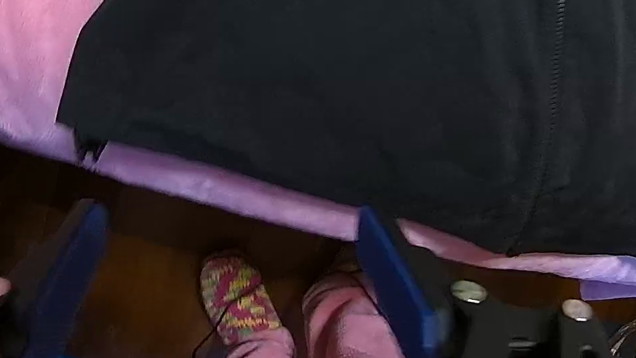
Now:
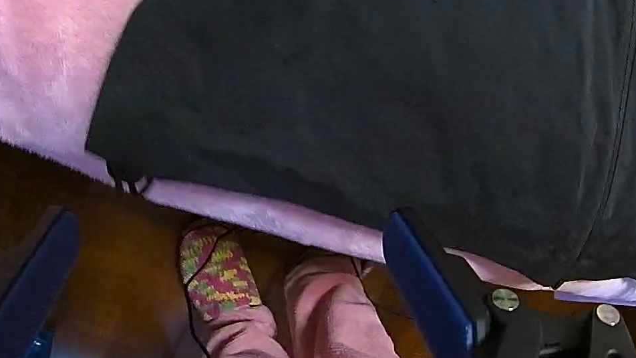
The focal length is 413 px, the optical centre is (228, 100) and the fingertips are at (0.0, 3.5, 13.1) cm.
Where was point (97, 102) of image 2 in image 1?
[64, 92]
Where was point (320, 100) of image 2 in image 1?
[214, 84]
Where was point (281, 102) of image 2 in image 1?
[184, 87]
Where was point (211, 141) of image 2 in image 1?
[138, 114]
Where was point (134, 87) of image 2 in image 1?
[86, 82]
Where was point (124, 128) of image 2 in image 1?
[82, 113]
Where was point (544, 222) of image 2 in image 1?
[471, 186]
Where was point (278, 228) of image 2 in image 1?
[219, 198]
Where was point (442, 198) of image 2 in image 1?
[339, 162]
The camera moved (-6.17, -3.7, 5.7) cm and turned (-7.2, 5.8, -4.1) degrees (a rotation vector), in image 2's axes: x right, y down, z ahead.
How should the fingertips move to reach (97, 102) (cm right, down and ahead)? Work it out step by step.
Same point in image 1: (64, 92)
Lens distortion: too large to triangulate
Estimated depth ≈ 14.5 cm
Right of the camera ≈ -4.8 cm
Down from the camera ≈ 0.1 cm
From the fingertips = (right, down, depth) - fingertips = (-4.8, 0.1, 14.5) - (0.0, 3.5, 13.1) = (-4.8, -3.4, 1.4) cm
Would closing now pinch that exact spot? no
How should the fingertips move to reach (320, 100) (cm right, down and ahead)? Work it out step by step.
Same point in image 1: (214, 84)
Lens distortion: small
Without the rotation = (214, 84) rotated by (7.2, -5.8, 4.1) degrees = (174, 29)
Shift in x = 174 - 320 = -146 px
Pixels from centre = 174 - 228 = -54 px
Depth = (focal length × move right - pixels from centre × move ahead) / shift = (413 × (-6.17) - (-54) × 5.7) / (-146) = (-2548.21 - (-307.8)) / (-146) = -2240.41 / (-146) = 15.3 cm
Right of the camera = (x - centre x) × depth / focal length = (320 - 228) × 15.3 / 413 = 3.4 cm
Down from the camera = (y - centre y) × depth / focal length = (100 - 100) × 15.3 / 413 = 0.0 cm
From the fingertips = (right, down, depth) - fingertips = (3.4, 0.0, 15.3) - (0.0, 3.5, 13.1) = (3.4, -3.5, 2.2) cm
Would closing now pinch that exact spot? no
